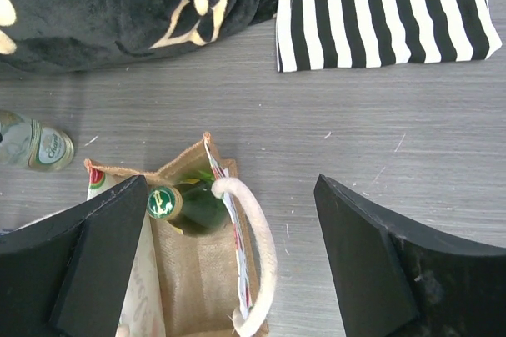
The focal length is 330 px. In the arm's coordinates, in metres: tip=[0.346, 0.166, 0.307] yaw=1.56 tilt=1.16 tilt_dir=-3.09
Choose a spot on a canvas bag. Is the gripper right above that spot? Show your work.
Canvas bag: at (190, 304)
Where the gripper would land: (244, 198)
Gap right in the image: about -0.099 m
Gap up in the image: about -0.103 m
Image right, in the arm's axes = (cos(yaw), sin(yaw)) = (cos(1.56), sin(1.56)) = (0.011, 1.000)
Image up, in the arm's axes = (-sin(yaw), cos(yaw)) = (-1.000, 0.011)
Move = gap right * image right + gap up * image up = -0.099 * (0.011, 1.000) + (-0.103) * (-1.000, 0.011) = (0.102, -0.100) m
New position = tip + move = (0.346, 0.166) + (0.102, -0.100) = (0.448, 0.066) m
Length of the move = sqrt(0.102^2 + (-0.100)^2) = 0.143 m
Lined up (within 0.02 m)? 0.143 >= 0.02, so no
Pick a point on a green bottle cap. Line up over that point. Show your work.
Green bottle cap: at (164, 203)
Where the gripper would land: (244, 198)
Gap right in the image: about -0.070 m
Gap up in the image: about 0.003 m
Image right, in the arm's axes = (cos(yaw), sin(yaw)) = (cos(1.56), sin(1.56)) = (0.011, 1.000)
Image up, in the arm's axes = (-sin(yaw), cos(yaw)) = (-1.000, 0.011)
Move = gap right * image right + gap up * image up = -0.070 * (0.011, 1.000) + 0.003 * (-1.000, 0.011) = (-0.004, -0.070) m
New position = tip + move = (0.346, 0.166) + (-0.004, -0.070) = (0.342, 0.096) m
Length of the move = sqrt((-0.004)^2 + (-0.070)^2) = 0.070 m
Lined up already (within 0.02 m)? 0.070 >= 0.02, so no
